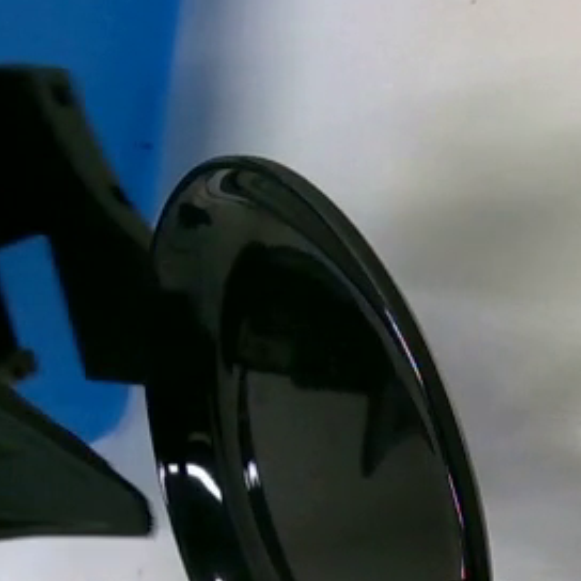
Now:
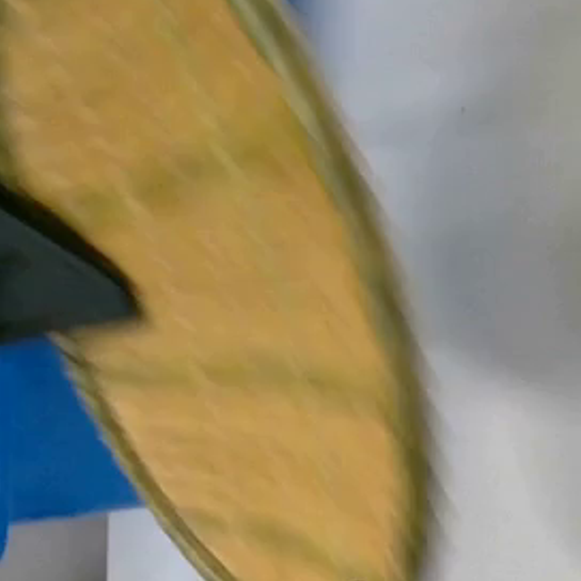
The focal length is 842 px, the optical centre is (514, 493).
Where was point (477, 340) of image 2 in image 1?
[505, 212]
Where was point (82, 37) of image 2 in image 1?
out of view
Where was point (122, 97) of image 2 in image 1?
out of view
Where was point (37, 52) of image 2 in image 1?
out of view
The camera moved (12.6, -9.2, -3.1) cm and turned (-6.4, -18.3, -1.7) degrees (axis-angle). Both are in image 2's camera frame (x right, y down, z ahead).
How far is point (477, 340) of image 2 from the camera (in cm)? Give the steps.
Same point in image 1: (505, 212)
Lens distortion: small
With the camera's turn undone = (505, 212) rotated by (6.4, 18.3, 1.7) degrees = (800, 88)
Shift in x = 800 - 477 = 323 px
Pixels from centre = 800 - 514 = 286 px
Depth = (focal length * move right - pixels from centre * move ahead) / shift = (842 * 12.6 - 286 * (-3.1)) / 323 = (10609.2 - (-886.6)) / 323 = 11495.8 / 323 = 35.6 cm
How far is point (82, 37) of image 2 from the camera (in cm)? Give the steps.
Same point in image 1: out of view, so can't triangulate
Estimated depth ≈ 17.6 cm
